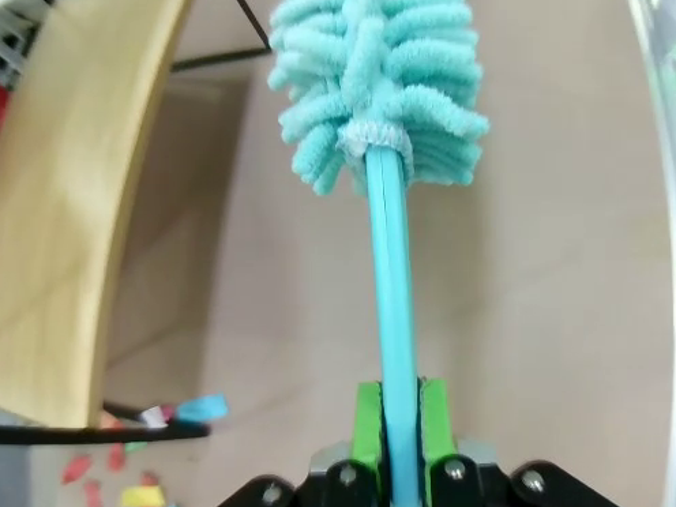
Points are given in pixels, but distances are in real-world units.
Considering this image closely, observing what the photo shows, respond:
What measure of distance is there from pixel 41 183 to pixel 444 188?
337mm

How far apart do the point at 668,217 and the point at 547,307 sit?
5.48 inches

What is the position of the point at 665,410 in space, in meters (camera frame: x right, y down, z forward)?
(0.258, 0.123, 0.315)

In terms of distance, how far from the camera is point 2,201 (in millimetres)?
354

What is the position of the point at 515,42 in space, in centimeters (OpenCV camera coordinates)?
(17.5, -21.5, 44.5)

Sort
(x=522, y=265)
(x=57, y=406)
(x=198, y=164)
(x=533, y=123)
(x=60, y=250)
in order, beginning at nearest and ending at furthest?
(x=57, y=406)
(x=60, y=250)
(x=522, y=265)
(x=533, y=123)
(x=198, y=164)

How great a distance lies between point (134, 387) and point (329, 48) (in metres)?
0.421

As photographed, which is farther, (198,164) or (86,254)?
(198,164)

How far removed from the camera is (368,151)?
130 millimetres

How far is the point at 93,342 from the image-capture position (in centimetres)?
28.5

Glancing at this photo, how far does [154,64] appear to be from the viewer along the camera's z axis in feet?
1.105

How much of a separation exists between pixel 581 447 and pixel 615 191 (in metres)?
0.218

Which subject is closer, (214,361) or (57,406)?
(57,406)

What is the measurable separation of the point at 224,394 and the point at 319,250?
15.5 centimetres

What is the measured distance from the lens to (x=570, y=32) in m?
0.433

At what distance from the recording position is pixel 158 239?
1.609 ft

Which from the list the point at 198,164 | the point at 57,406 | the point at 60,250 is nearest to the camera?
the point at 57,406

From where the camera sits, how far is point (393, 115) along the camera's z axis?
0.419 ft

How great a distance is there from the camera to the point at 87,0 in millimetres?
404

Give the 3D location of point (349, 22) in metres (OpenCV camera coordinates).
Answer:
(0.002, -0.067, 0.132)

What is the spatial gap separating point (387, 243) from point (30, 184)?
0.345 meters

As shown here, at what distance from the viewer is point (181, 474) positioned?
411 millimetres
